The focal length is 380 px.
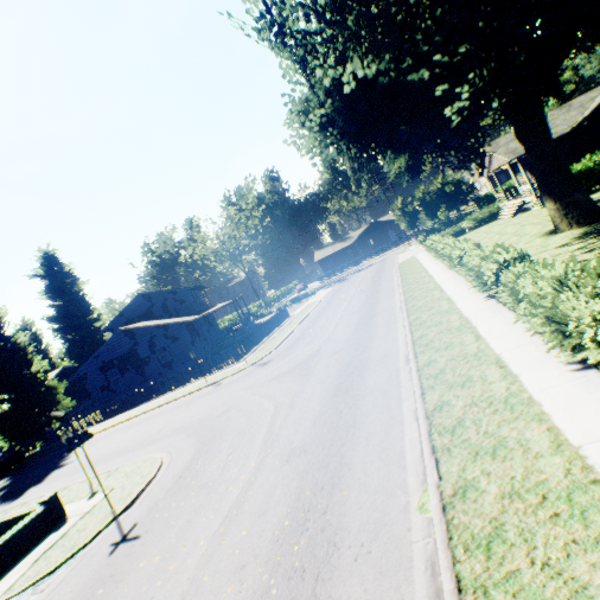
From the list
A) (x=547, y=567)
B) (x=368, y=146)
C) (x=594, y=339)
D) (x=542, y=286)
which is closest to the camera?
(x=547, y=567)

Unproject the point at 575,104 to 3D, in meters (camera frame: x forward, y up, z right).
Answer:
(31.69, 16.08, 22.54)

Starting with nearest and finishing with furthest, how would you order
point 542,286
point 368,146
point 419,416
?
point 419,416, point 542,286, point 368,146

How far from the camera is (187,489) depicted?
415 inches

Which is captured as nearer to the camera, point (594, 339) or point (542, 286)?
point (594, 339)

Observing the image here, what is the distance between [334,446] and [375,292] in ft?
70.0

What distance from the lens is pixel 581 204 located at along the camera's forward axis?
59.9 ft

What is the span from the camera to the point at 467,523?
522 centimetres

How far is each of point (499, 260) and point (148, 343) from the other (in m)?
31.0

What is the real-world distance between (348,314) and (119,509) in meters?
17.3

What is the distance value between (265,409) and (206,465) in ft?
10.1

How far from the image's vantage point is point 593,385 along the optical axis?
22.1ft

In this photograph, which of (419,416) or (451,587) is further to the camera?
(419,416)

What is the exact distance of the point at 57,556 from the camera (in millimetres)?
9964

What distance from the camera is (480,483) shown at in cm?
579

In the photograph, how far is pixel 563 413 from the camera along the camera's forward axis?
6.43m

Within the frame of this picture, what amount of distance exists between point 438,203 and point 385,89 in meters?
35.4

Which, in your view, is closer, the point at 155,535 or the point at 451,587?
the point at 451,587

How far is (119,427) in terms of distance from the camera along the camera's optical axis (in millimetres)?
25202

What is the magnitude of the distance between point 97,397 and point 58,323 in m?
30.3

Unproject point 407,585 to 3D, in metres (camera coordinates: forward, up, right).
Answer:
(4.91, -3.44, 1.28)

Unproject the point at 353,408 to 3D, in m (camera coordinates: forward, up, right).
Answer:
(10.60, -2.92, 1.43)

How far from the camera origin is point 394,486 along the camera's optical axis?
266 inches
